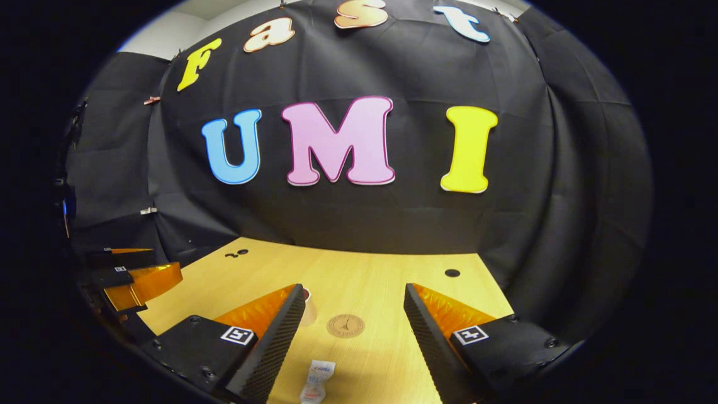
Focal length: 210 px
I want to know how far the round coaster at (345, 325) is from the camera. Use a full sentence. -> The round coaster at (345, 325) has a depth from the camera of 37.1 cm.
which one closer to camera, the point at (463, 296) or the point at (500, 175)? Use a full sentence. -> Between the point at (463, 296) and the point at (500, 175), the lens is nearest to the point at (463, 296).
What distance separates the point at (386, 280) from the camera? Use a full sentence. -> The depth of the point at (386, 280) is 54.7 cm.
